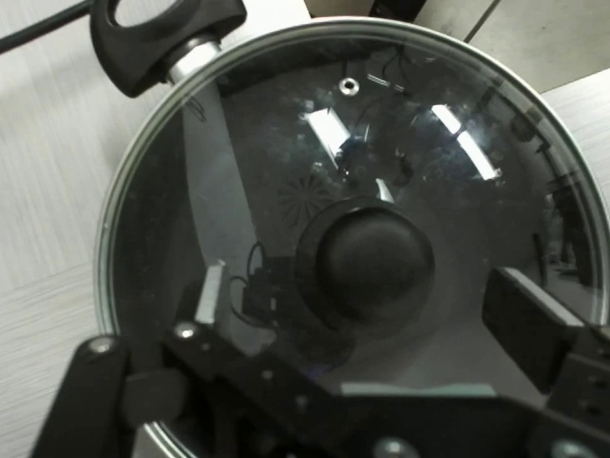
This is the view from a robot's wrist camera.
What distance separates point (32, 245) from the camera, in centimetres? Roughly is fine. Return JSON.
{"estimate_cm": 33}
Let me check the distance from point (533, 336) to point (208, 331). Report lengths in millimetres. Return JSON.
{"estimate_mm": 92}
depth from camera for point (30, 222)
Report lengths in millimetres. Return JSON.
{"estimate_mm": 329}
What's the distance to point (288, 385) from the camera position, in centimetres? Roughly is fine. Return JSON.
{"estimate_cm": 9}
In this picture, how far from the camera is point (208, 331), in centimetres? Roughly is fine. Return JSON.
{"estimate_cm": 11}
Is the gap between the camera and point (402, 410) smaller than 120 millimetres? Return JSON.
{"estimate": true}
